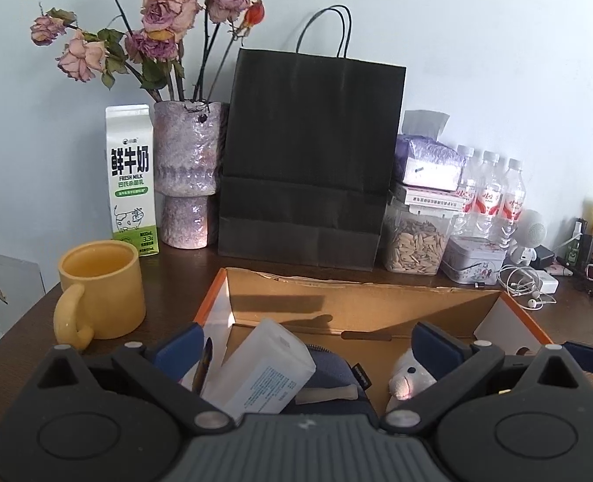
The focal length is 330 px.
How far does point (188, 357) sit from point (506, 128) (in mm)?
685

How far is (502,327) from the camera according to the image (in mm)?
312

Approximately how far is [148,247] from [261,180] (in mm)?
207

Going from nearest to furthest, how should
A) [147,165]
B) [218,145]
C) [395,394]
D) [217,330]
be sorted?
[395,394]
[217,330]
[147,165]
[218,145]

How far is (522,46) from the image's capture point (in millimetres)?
468

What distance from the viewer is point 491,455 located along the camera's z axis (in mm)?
41

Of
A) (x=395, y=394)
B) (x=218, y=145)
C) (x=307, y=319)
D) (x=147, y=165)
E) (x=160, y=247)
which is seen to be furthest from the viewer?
(x=160, y=247)

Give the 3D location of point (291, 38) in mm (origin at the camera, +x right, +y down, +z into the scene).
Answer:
(-11, -354, 494)

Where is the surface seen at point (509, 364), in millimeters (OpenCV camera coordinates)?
(64, 37, 78)

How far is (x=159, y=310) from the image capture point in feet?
1.199

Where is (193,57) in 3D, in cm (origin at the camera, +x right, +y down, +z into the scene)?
(-18.4, -32.3, 49.0)

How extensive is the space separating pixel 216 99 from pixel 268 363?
0.474 m

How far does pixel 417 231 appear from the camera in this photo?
1.633ft

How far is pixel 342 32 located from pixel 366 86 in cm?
15.3

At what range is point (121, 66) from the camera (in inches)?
14.99

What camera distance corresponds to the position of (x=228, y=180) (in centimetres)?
48.5

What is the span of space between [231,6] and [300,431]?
0.436 meters

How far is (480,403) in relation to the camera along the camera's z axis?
5.6 cm

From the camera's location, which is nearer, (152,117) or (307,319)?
(307,319)

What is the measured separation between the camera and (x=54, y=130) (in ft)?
1.814

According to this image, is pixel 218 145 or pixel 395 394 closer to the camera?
pixel 395 394

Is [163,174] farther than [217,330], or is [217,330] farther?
[163,174]

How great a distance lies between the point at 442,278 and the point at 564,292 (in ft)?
0.999
